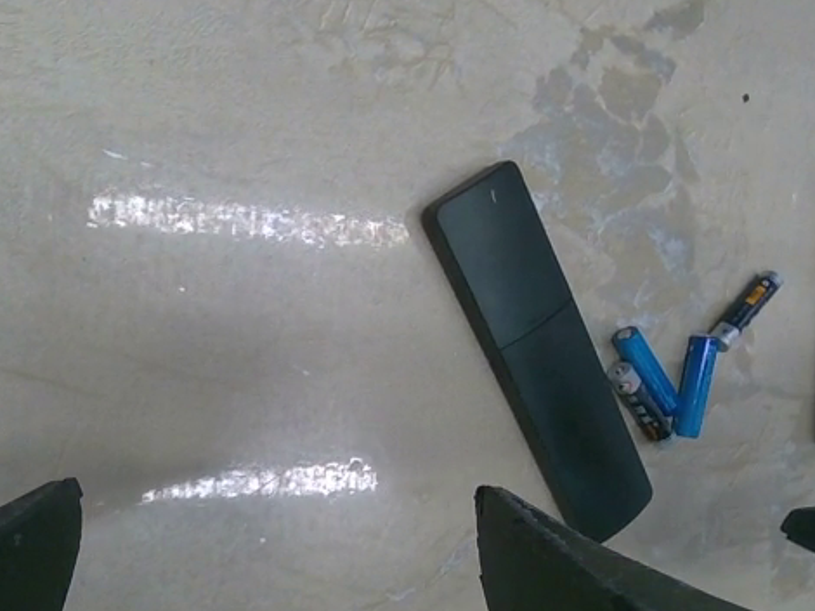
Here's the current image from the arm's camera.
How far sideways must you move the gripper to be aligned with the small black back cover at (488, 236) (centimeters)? right by 6.8 cm
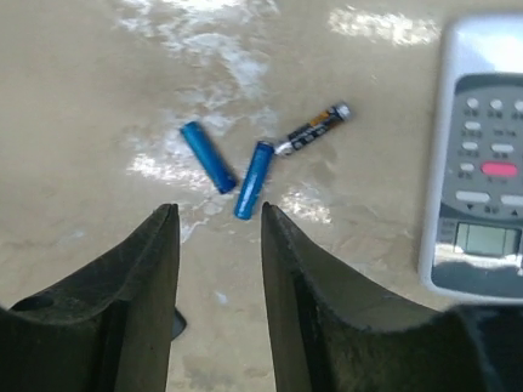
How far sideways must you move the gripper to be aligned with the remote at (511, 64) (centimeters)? right by 12.6 cm
